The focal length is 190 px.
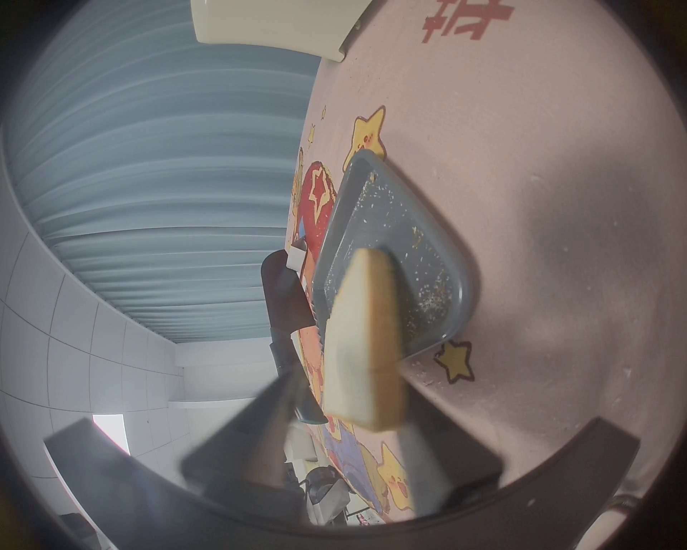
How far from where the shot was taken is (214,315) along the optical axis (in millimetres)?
2114

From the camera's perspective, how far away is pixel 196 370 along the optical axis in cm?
289.4

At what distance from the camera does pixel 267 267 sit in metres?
0.289

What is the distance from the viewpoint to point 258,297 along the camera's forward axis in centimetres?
197.2

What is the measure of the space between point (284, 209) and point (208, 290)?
48.98 inches

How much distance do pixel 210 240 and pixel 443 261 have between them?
138.0 cm

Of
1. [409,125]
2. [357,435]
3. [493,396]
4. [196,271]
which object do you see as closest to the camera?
[493,396]

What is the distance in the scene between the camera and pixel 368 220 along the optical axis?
110 mm

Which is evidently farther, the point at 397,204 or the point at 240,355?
the point at 240,355

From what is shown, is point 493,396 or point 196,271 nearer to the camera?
point 493,396

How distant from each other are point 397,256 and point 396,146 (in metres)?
0.060

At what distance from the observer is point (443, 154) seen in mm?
62

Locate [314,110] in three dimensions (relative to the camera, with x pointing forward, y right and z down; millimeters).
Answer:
(240, -47, -266)

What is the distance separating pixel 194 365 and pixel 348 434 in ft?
14.390

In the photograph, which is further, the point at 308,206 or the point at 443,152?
the point at 308,206

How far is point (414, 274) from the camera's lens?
7.7 centimetres

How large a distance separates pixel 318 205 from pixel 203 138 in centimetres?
83.5

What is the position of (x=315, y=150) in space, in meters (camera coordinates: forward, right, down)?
(0.232, -0.039, -0.176)

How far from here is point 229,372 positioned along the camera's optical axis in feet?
10.262

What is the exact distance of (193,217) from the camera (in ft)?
2.879

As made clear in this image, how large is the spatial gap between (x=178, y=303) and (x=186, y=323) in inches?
30.07

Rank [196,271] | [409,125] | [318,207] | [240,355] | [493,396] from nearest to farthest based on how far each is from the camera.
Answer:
[493,396], [409,125], [318,207], [196,271], [240,355]

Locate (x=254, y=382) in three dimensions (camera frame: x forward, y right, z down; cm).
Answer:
(320.1, -179.7, 218.3)
